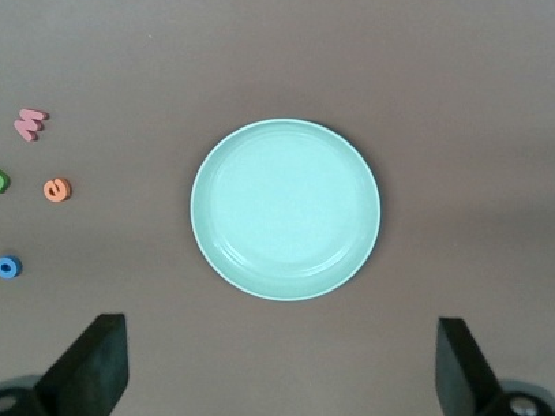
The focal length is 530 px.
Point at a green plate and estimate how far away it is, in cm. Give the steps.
Pixel: (285, 209)
Edges: (190, 210), (381, 210)
Apparent span = 381 - 190 = 191 px
Physical span ≈ 19.9 cm
Distance = focal length × physical span / apparent span = 530 × 19.9 / 191 = 55.2 cm
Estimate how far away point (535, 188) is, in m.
0.559
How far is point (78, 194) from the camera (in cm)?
58.1
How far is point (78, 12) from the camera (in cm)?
54.4
